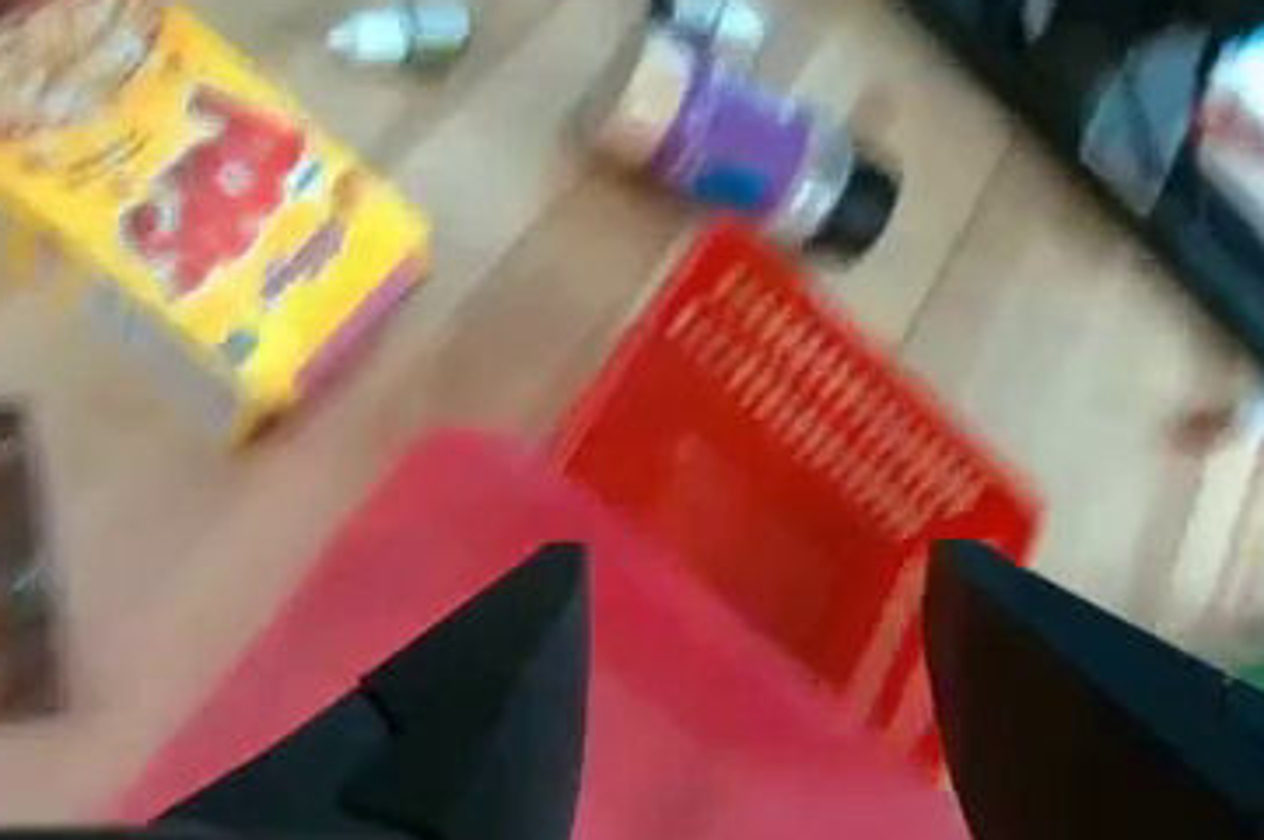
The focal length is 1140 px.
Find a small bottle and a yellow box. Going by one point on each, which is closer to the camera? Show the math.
Small bottle: at (404, 33), depth ≈ 36.9 cm
Yellow box: at (68, 113), depth ≈ 27.9 cm
Depths: 27.9 < 36.9
Answer: yellow box
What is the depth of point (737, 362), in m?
0.389
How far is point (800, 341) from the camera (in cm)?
37.5
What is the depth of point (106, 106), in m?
0.284
